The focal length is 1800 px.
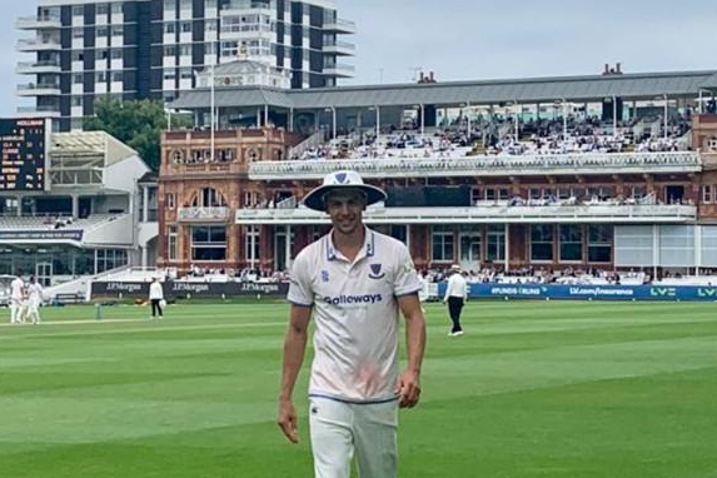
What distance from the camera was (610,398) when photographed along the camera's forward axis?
22758 millimetres

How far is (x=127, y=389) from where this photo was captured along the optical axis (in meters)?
25.4

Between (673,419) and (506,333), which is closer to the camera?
(673,419)

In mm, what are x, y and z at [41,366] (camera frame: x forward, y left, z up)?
(31735, 5535, -2222)

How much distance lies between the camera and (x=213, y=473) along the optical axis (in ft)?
51.4

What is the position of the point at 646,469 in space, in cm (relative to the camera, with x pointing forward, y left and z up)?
(1554, -249, -200)

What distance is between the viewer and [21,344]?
40.6 m

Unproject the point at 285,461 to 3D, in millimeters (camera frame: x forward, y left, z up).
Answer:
(16515, 663, -2030)

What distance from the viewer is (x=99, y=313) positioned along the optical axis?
61.4 meters

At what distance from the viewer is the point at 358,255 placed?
33.1 feet

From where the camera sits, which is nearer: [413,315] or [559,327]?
[413,315]

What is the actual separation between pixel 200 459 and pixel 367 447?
6899mm

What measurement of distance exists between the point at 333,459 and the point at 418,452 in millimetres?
7195

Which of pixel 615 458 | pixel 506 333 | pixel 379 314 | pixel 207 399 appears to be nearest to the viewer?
pixel 379 314

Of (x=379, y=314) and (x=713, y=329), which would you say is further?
(x=713, y=329)

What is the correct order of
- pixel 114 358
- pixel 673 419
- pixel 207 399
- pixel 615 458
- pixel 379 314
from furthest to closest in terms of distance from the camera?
pixel 114 358
pixel 207 399
pixel 673 419
pixel 615 458
pixel 379 314

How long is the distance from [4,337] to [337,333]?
36225 millimetres

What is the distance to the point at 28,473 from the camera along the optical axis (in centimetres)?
1590

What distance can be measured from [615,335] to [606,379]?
14983mm

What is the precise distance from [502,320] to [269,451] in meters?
35.4

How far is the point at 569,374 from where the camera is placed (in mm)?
27353

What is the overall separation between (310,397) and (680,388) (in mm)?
14759

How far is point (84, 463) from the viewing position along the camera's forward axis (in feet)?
54.2
